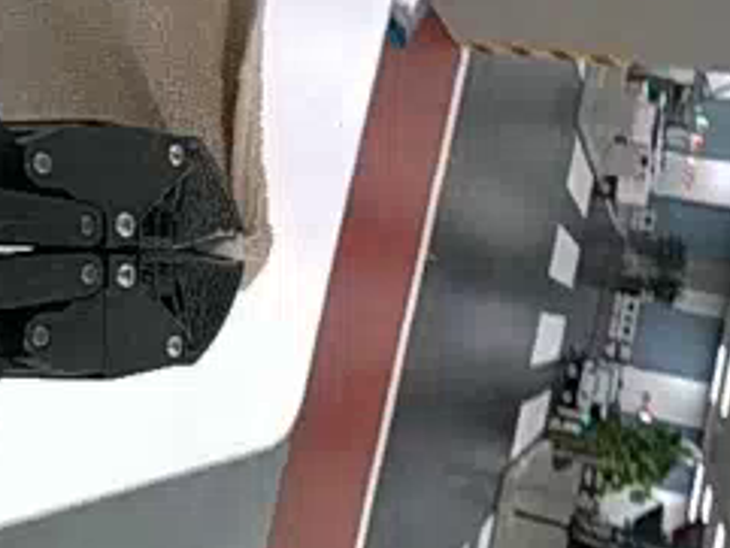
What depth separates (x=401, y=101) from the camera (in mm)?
2766

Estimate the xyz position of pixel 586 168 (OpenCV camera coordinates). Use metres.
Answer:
(2.605, -1.248, 7.428)

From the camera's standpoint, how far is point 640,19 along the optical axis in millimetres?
2244

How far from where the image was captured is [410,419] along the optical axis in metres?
3.568

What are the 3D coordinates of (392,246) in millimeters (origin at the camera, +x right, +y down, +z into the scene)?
(132, -125, 2985)

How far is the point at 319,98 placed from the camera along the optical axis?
0.554 meters

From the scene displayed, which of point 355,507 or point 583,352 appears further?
point 583,352

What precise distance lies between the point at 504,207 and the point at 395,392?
5.826ft

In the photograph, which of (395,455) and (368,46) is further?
(395,455)

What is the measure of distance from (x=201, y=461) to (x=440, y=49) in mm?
2799

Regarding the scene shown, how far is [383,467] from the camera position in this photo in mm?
3349

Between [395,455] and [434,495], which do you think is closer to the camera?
[395,455]

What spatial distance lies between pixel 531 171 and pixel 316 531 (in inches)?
125.03

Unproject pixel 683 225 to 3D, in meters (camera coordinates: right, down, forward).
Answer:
(6.778, -1.023, 13.191)

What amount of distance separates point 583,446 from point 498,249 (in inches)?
185.81

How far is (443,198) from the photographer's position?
3.371 meters

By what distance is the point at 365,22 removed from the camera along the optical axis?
58.9 centimetres

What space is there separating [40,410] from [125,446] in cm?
7.4

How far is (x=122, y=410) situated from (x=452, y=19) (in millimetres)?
2601

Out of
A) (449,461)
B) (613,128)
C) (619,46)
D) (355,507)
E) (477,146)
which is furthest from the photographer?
(613,128)

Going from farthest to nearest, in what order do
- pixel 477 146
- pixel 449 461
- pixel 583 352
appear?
pixel 583 352 > pixel 449 461 > pixel 477 146

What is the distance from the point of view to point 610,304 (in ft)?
43.005

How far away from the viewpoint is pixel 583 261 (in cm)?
839.6
